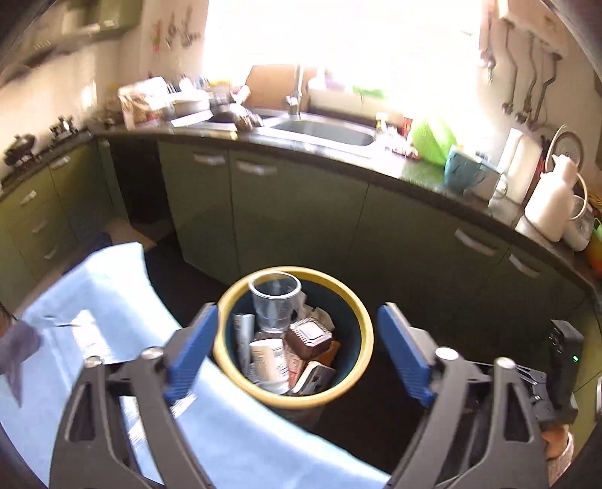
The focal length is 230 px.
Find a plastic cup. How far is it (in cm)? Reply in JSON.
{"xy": [277, 286], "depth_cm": 39.3}
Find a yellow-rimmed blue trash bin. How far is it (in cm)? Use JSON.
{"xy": [329, 294], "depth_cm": 39.0}
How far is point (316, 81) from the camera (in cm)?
86.3
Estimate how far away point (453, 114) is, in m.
0.68
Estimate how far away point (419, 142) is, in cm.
56.2
